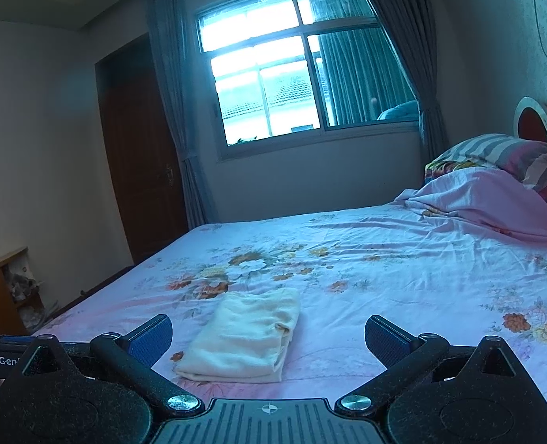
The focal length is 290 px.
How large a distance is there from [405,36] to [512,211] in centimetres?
167.4

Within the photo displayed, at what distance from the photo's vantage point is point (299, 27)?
6.737 ft

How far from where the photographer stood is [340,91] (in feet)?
7.185

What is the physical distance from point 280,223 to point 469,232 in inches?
36.23

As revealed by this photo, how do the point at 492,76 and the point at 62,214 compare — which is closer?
the point at 492,76

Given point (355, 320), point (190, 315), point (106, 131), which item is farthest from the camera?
point (106, 131)

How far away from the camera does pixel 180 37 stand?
210.2 cm

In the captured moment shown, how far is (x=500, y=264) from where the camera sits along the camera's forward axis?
1.957 feet

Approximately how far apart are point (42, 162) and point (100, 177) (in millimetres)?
736

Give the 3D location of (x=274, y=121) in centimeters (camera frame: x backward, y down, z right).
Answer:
(-237.3, -84.4, 1.1)

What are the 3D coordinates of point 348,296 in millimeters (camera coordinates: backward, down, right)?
(-645, 170, 172)

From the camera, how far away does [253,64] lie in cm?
226.6

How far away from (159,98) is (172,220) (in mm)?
1142

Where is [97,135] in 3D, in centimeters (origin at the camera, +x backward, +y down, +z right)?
(-261.8, -94.8, -183.4)

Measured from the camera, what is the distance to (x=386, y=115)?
222.2 cm

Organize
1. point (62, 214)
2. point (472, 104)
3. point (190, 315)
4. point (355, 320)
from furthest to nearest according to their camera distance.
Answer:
point (62, 214) → point (472, 104) → point (190, 315) → point (355, 320)

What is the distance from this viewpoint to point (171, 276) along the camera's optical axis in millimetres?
1003

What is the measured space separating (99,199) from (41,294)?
3.773ft

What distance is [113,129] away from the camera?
2.593 metres

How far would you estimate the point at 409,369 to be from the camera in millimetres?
66

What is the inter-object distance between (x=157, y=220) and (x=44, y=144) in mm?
1357

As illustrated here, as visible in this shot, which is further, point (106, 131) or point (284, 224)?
point (106, 131)
